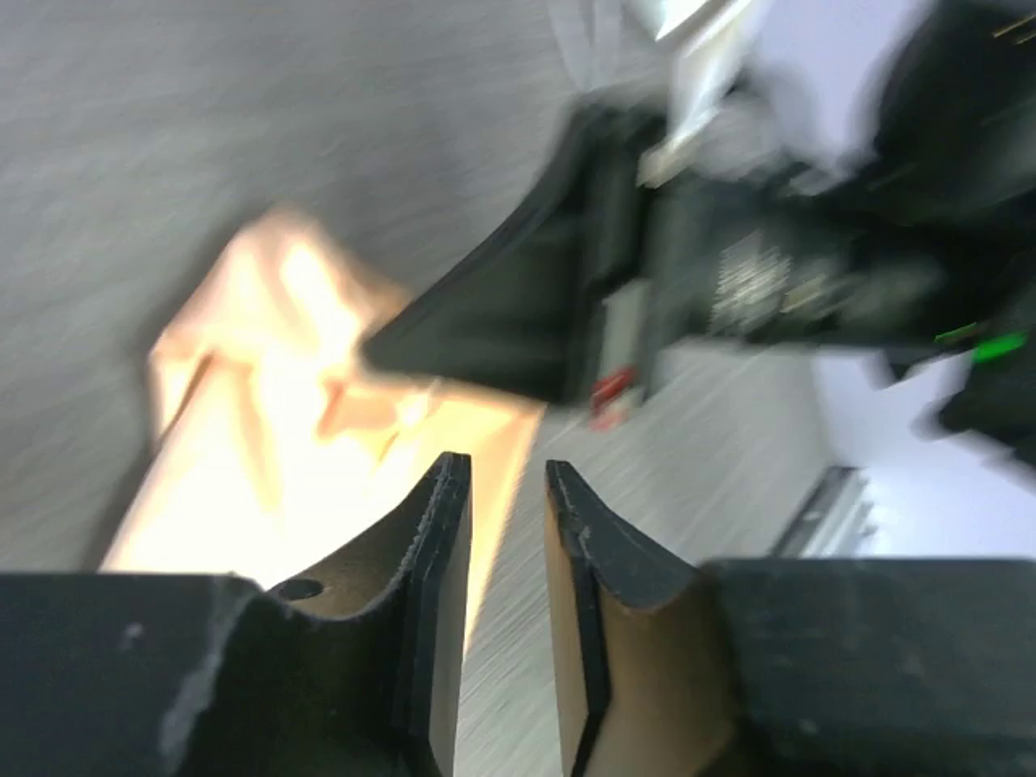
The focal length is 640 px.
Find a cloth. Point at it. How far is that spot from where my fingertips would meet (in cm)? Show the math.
Where the fingertips would meet: pixel (505, 470), depth ≈ 14.9 cm
Cloth: pixel (288, 445), depth ≈ 24.8 cm
Forward = object depth − fingertip depth = 24.8 − 14.9 = 9.9 cm
Right of the fingertips ≈ -8.7 cm
Down from the fingertips ≈ 0.3 cm
Straight-line distance = √(forward² + right² + down²) = √(9.9² + (-8.7)² + 0.3²) = 13.2 cm
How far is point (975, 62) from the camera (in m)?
0.15
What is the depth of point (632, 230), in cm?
18.3
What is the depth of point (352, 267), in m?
0.27
